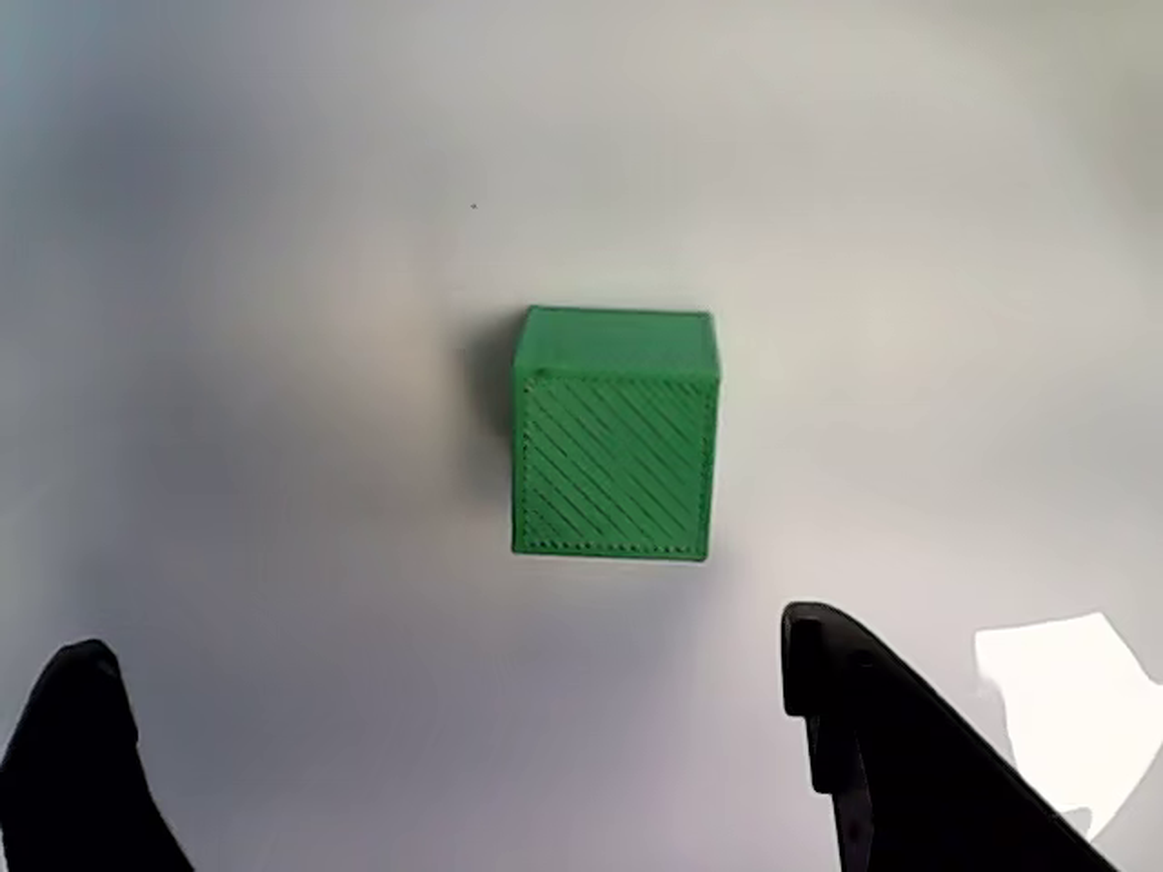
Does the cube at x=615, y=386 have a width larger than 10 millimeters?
yes
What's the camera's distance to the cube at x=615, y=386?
3.9 inches
